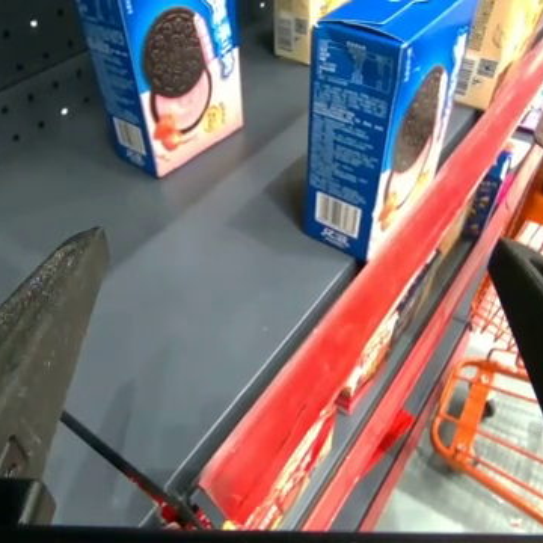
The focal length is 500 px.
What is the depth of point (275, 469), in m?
0.249
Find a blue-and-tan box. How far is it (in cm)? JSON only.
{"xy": [163, 42], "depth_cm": 30.9}
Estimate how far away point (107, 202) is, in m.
0.335
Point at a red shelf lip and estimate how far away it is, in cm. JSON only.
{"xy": [248, 462], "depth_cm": 23.5}
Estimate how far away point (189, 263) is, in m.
0.296
